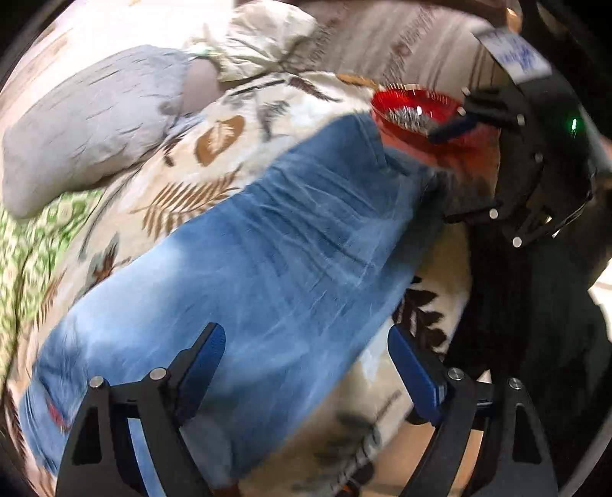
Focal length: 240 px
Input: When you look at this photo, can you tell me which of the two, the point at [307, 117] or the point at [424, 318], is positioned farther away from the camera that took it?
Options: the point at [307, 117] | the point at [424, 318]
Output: the point at [307, 117]
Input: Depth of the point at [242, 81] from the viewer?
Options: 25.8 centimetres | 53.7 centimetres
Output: 53.7 centimetres
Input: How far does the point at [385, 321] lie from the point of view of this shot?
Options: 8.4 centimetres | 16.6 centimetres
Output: 16.6 centimetres
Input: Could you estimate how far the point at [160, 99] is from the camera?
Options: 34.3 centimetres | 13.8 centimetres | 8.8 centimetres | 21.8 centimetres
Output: 34.3 centimetres
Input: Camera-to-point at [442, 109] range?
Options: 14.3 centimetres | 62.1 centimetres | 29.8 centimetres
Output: 29.8 centimetres
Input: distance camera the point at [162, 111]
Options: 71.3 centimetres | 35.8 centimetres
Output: 35.8 centimetres
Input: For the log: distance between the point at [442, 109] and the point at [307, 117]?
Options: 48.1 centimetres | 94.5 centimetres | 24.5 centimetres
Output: 24.5 centimetres
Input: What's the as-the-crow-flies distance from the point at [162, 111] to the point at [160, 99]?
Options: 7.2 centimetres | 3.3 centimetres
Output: 3.3 centimetres
